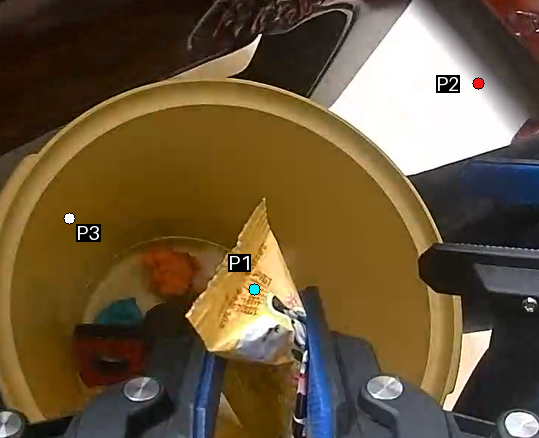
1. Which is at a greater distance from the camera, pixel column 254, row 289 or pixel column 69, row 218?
pixel column 69, row 218
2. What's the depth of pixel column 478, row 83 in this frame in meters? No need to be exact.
0.77 meters
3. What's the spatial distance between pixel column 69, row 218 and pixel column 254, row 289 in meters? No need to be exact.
0.22 meters
